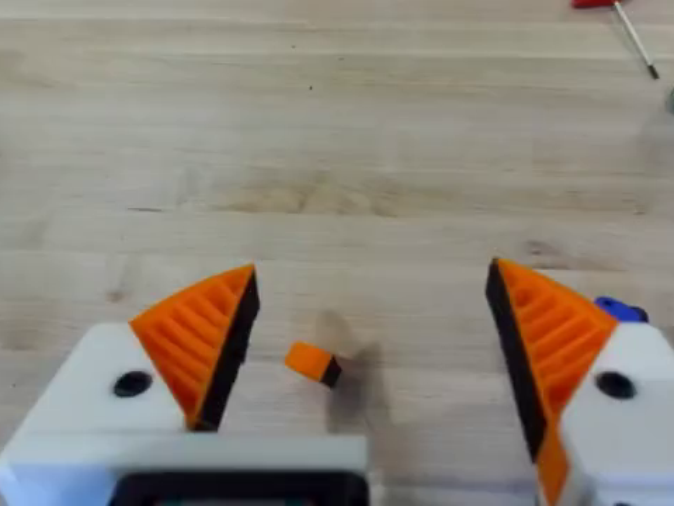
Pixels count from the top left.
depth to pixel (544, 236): 45.2 centimeters
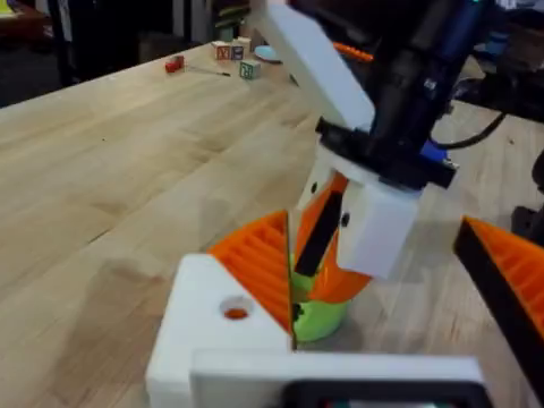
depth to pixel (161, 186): 49.0 centimeters
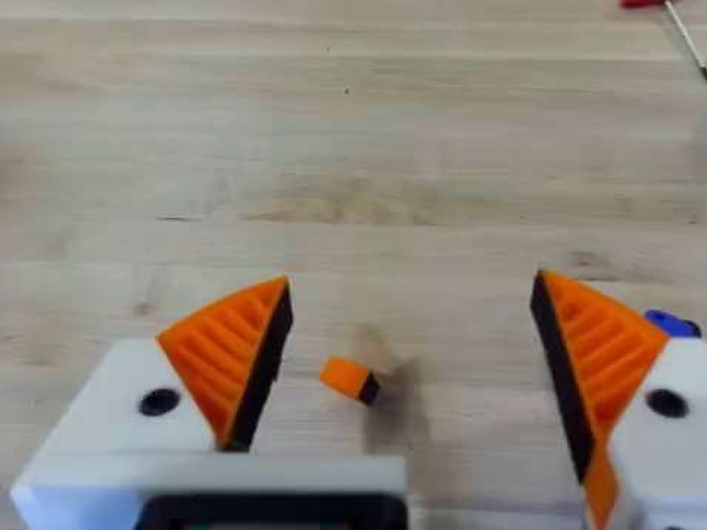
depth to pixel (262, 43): 55.7 centimeters
